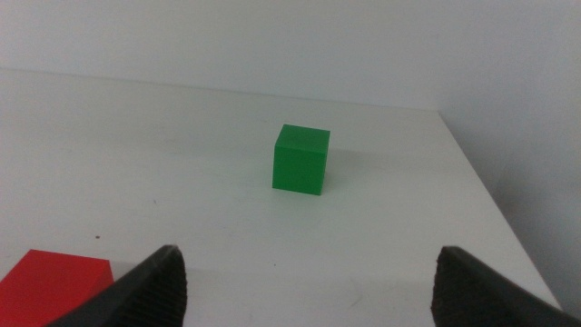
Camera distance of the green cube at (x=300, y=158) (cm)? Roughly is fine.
40 cm from the camera.
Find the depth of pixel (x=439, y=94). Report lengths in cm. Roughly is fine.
Roughly 62 cm.
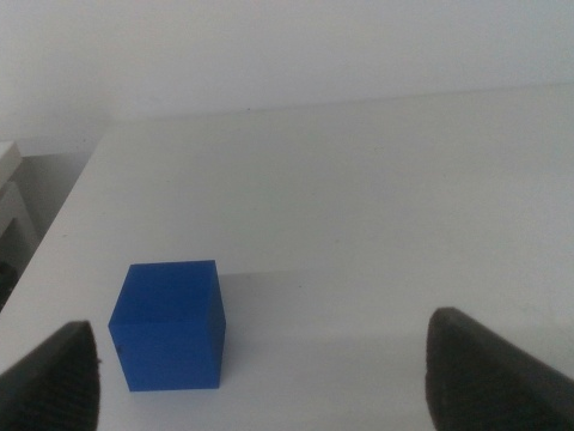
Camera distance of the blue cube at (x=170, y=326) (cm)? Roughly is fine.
25 cm from the camera.
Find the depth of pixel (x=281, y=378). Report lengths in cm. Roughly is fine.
Roughly 29 cm.
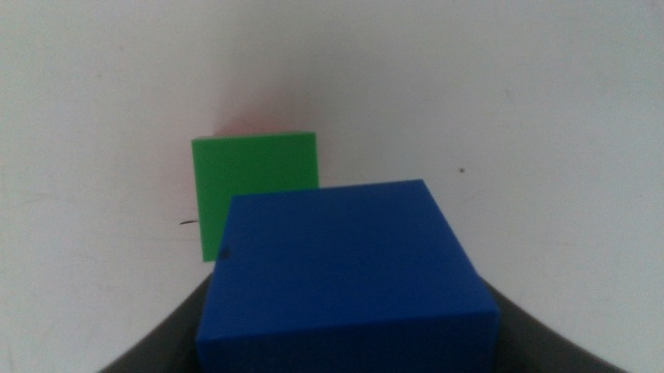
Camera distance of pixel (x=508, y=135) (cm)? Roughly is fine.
32 cm from the camera.
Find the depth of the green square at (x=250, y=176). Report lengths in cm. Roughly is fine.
Roughly 19 cm.
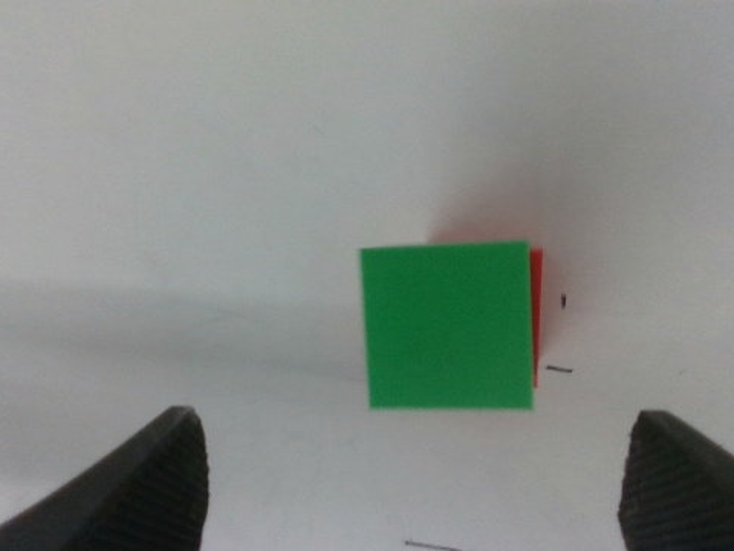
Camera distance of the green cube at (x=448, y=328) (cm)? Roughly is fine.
22 cm from the camera.
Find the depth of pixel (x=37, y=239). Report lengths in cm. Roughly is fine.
Roughly 38 cm.
